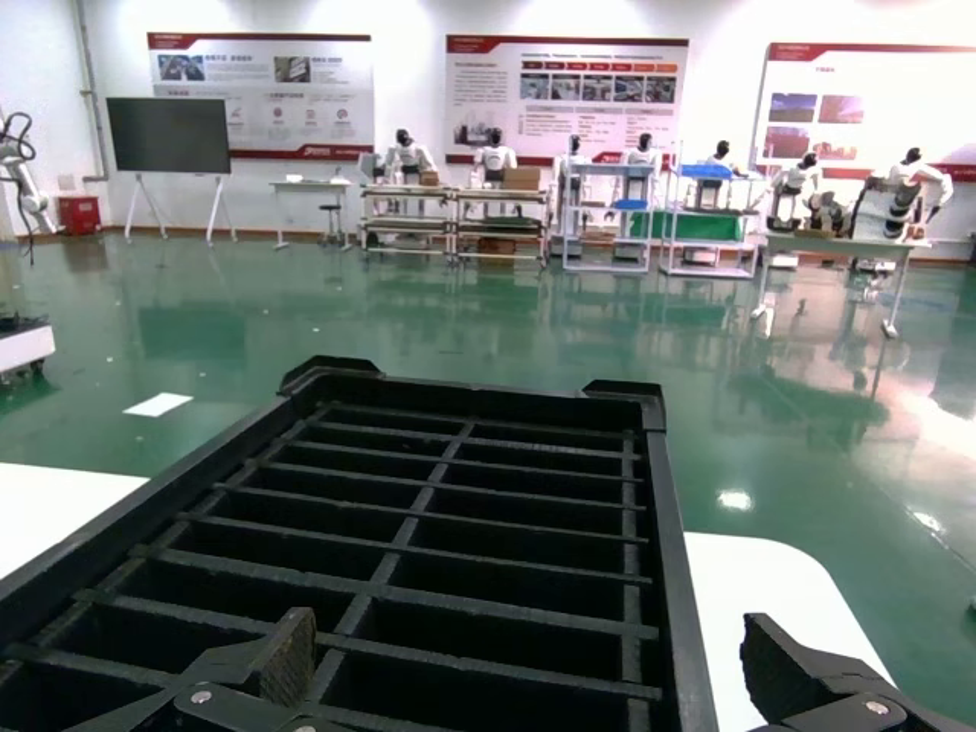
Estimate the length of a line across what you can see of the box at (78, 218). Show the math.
Physical span ~ 42.0 cm
Edge pixels: (76, 195), (80, 233)
Span in pixels = sqrt((80 - 76)**2 + (233 - 195)**2) = 38 px
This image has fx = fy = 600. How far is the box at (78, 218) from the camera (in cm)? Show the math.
Distance from the camera = focal length * physical span / span in pixels = 600 * 42.0 / 38 = 663.2 cm
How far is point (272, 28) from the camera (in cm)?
631.4
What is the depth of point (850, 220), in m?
4.38
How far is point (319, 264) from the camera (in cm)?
582.0
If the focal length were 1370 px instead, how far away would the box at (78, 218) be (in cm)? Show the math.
Distance from the camera = focal length * physical span / span in pixels = 1370 * 42.0 / 38 = 1514.2 cm
